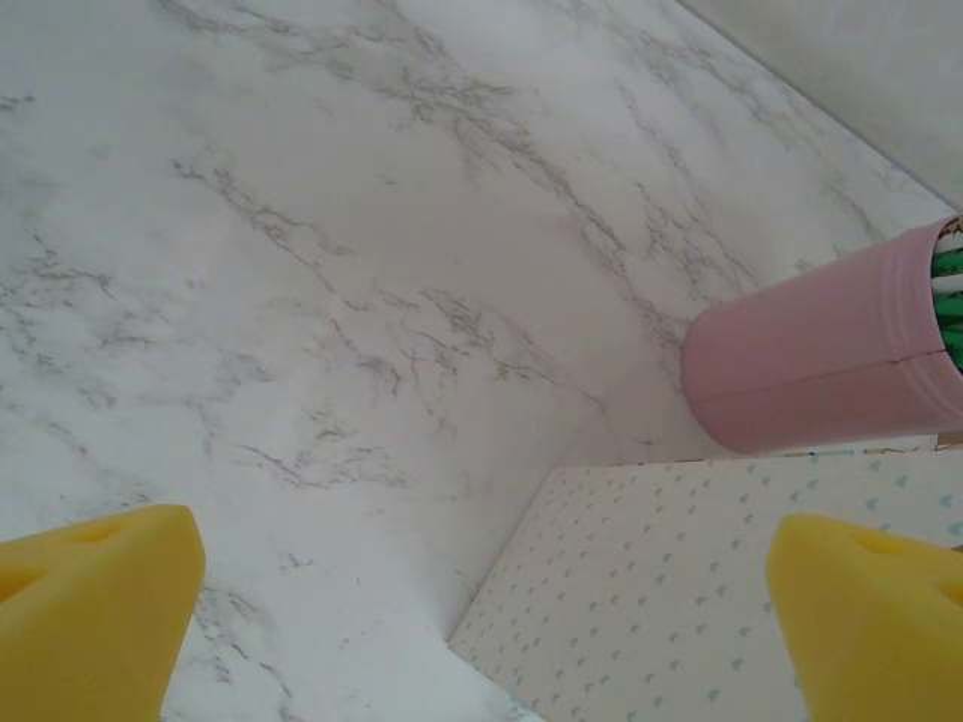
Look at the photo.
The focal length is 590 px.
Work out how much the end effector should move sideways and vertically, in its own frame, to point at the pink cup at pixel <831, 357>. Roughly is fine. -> Move 7 in to the right and 3 in down.
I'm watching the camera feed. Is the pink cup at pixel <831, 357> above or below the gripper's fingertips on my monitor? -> The pink cup at pixel <831, 357> appears above the gripper's fingertips in the picture.
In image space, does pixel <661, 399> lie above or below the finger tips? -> Pixel <661, 399> appears above the finger tips in the shot.
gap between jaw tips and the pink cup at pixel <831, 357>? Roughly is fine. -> Looks like 11 in.
